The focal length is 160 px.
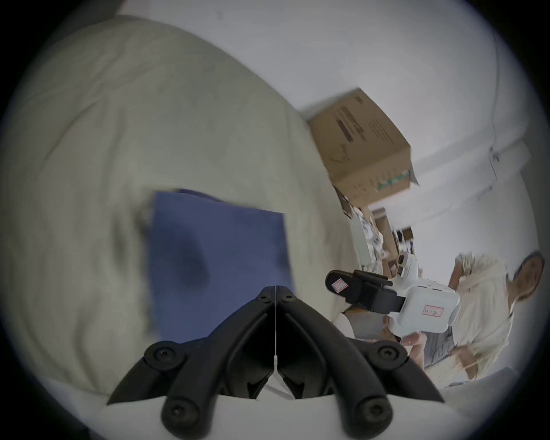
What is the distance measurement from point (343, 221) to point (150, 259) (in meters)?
0.796

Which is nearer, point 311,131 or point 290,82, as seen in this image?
point 290,82

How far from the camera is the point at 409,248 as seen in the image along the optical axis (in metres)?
2.058

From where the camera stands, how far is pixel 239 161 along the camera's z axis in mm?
307

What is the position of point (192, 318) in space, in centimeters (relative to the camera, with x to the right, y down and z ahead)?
(-9.4, 11.0, 14.7)

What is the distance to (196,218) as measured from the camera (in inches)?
7.67

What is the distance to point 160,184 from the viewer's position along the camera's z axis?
6.70 inches

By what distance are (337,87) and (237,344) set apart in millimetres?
1286

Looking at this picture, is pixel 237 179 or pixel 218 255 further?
pixel 237 179

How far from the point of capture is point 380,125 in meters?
0.698

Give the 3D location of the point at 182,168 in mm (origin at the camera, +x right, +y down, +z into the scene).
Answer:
(-133, -75, 202)

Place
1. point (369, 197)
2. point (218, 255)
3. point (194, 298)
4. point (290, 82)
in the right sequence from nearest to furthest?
point (194, 298), point (218, 255), point (290, 82), point (369, 197)

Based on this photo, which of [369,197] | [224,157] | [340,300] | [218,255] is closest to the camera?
[218,255]

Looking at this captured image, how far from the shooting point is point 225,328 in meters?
0.061

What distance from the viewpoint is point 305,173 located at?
0.574m

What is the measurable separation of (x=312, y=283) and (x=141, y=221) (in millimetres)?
352

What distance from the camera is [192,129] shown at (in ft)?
0.776

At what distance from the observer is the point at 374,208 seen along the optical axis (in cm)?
258.3

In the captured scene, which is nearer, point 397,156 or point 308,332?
point 308,332

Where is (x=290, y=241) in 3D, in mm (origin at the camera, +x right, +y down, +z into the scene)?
(33, 44, 346)

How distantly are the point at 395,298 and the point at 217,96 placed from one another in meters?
0.561

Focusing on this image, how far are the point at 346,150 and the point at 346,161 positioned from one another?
71 mm

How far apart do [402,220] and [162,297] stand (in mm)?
3254
